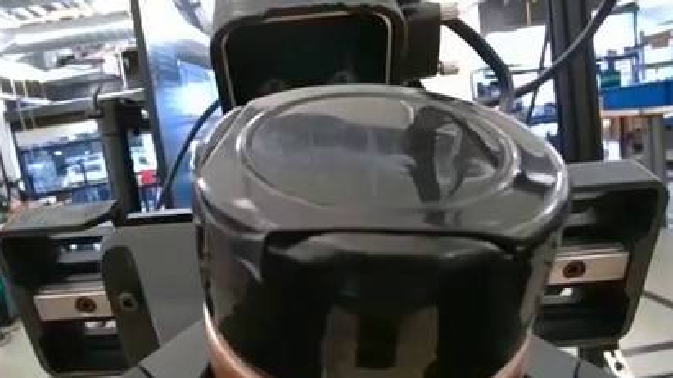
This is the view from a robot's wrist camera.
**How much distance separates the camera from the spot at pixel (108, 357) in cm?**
about 15.7 cm

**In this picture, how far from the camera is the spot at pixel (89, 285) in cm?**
about 14.4 cm

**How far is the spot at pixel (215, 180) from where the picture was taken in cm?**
about 6.0 cm

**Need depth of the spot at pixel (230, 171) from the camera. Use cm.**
about 6.1 cm

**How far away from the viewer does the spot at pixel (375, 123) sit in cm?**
about 7.1 cm

